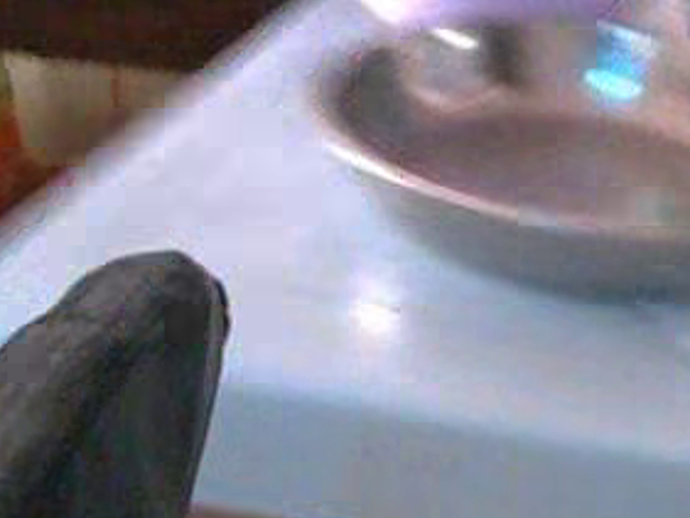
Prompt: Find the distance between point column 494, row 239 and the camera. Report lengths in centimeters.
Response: 23.9 cm

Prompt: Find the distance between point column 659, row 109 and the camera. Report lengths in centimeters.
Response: 32.8 cm

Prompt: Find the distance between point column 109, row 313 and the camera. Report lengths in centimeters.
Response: 8.2 cm

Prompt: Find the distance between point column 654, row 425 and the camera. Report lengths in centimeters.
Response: 19.7 cm

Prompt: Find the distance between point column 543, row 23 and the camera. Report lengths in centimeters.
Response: 33.3 cm

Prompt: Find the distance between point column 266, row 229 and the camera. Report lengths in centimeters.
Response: 27.3 cm

